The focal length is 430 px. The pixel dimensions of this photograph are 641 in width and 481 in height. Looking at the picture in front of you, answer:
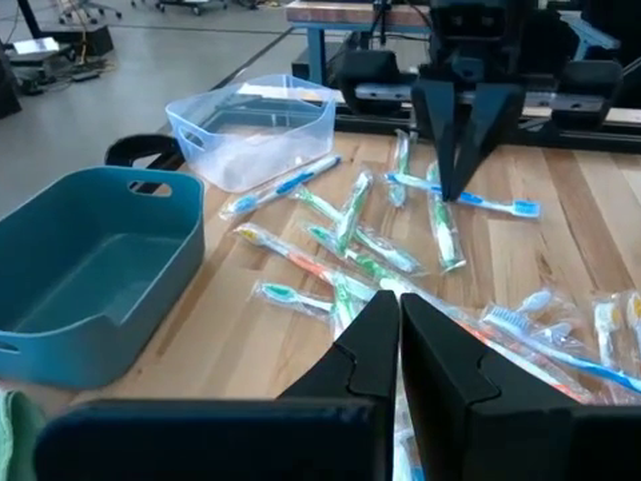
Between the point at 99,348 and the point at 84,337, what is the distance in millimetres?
20

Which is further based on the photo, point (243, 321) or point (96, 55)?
point (96, 55)

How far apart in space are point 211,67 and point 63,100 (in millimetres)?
1175

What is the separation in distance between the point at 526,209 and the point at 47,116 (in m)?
3.473

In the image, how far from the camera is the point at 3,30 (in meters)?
4.135

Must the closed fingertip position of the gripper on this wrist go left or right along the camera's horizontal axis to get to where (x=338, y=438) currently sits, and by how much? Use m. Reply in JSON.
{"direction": "left", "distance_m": 0.019}

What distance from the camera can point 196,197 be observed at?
0.433 metres

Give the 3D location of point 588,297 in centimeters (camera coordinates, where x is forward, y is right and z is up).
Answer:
(37.6, 24.7, -5.2)

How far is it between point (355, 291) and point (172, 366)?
16.0 cm

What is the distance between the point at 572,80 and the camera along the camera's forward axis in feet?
0.851

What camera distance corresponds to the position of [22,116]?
123.70 inches

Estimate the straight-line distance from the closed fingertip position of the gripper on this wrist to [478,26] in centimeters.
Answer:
23.7

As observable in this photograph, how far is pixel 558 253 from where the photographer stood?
1.405 feet

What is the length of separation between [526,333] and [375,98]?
0.214 meters

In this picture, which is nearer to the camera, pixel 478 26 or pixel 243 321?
pixel 478 26

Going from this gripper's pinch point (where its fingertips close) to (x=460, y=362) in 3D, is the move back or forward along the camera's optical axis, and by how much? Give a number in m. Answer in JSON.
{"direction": "back", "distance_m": 0.041}

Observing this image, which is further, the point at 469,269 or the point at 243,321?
the point at 469,269

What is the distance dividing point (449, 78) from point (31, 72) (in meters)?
4.263

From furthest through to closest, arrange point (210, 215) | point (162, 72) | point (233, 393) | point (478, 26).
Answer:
point (162, 72)
point (210, 215)
point (233, 393)
point (478, 26)

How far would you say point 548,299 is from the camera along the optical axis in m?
0.362

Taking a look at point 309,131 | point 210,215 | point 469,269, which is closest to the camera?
point 469,269

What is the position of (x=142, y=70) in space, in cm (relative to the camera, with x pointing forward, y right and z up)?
(385.8, -152.0, 146.3)

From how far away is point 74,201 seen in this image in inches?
17.41

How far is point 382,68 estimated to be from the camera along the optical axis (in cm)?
30.6

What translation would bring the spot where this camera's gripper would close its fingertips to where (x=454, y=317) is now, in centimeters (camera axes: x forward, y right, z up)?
(23.9, 9.1, -4.3)

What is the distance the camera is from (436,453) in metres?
0.073

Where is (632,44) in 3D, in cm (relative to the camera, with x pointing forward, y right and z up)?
(150.0, 115.8, 72.9)
